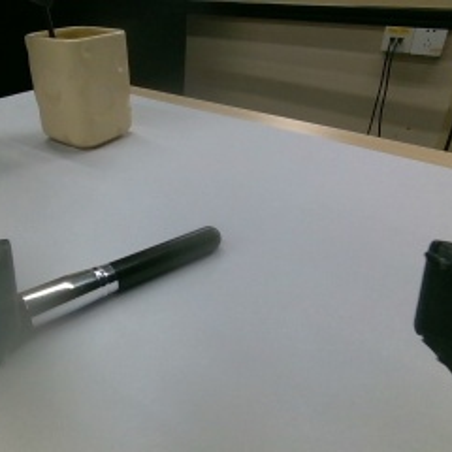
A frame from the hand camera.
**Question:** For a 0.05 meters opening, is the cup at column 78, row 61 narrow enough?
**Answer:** No

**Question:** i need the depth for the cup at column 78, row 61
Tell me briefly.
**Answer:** The z-distance from the camera to the cup at column 78, row 61 is 38.1 centimeters.

